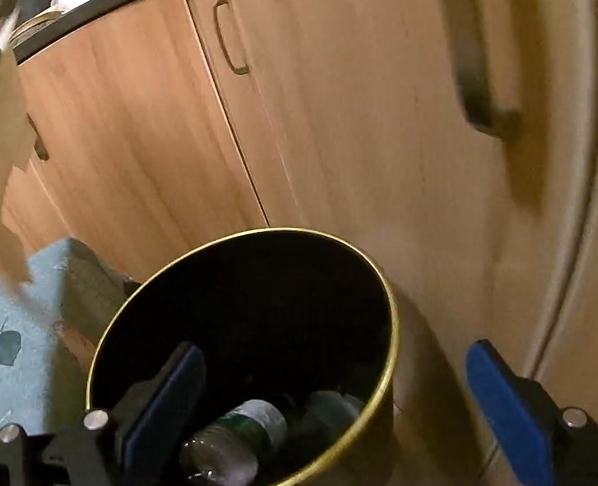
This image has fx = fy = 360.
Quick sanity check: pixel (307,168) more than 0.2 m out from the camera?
yes
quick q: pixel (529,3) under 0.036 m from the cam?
no
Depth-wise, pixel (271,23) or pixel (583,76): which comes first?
pixel (583,76)
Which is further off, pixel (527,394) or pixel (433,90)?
pixel (433,90)
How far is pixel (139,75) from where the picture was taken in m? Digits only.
0.574
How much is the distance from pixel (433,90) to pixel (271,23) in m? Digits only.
0.194
